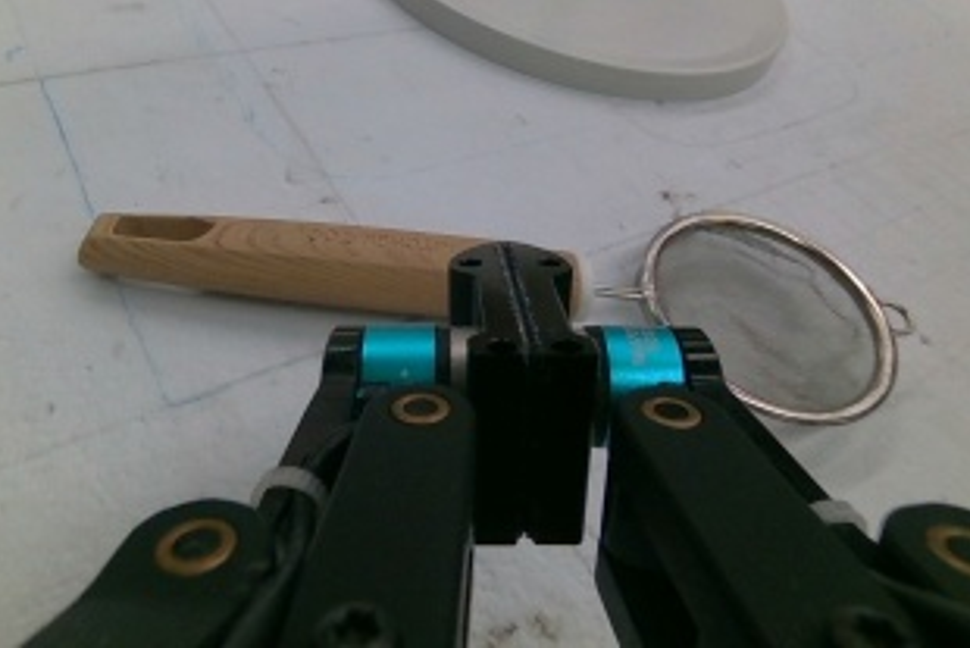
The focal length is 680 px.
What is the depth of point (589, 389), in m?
0.08
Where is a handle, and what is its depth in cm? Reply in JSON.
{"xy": [283, 261], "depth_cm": 16.2}
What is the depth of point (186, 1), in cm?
25.5
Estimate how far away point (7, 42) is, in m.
0.22
